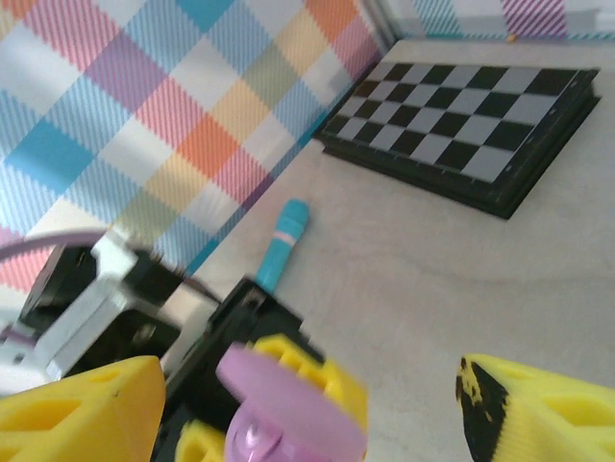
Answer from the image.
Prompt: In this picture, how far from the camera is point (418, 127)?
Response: Estimated at 20.0 in.

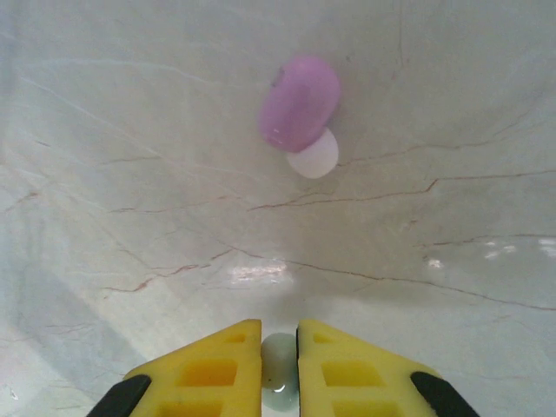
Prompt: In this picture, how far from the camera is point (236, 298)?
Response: Estimated at 4.6 in.

